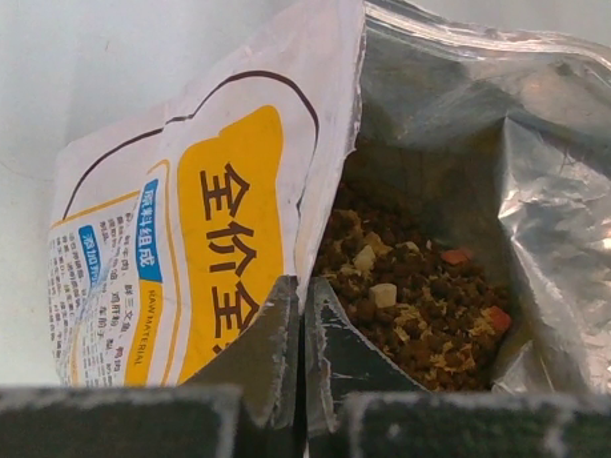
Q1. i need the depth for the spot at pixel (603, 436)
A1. 1.3 in or so.

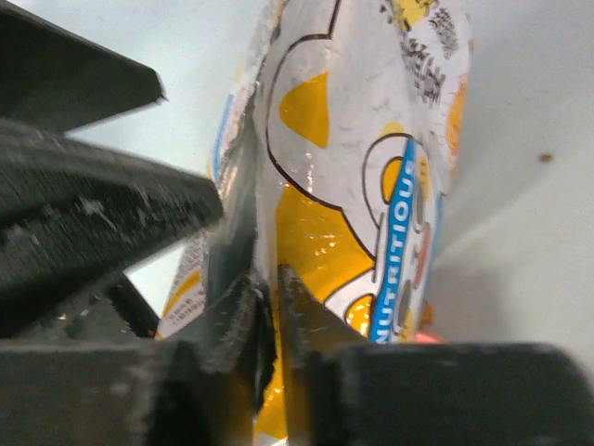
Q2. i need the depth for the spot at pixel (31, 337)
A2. 3.6 in or so.

